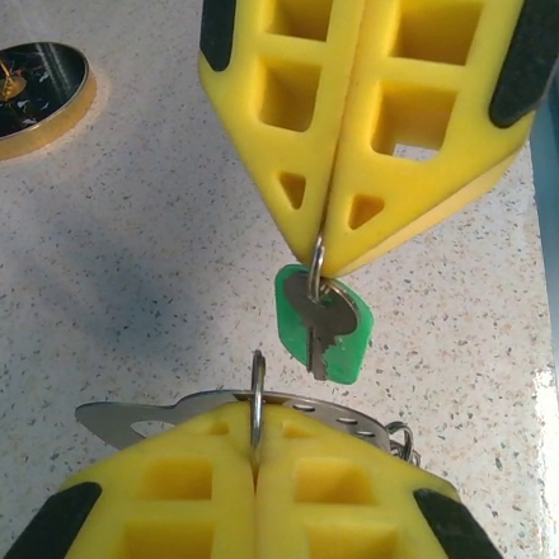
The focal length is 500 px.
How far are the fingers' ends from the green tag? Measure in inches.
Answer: Around 0.9in
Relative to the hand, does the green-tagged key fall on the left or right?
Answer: Right
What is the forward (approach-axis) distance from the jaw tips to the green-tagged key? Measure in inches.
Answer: Around 0.4in
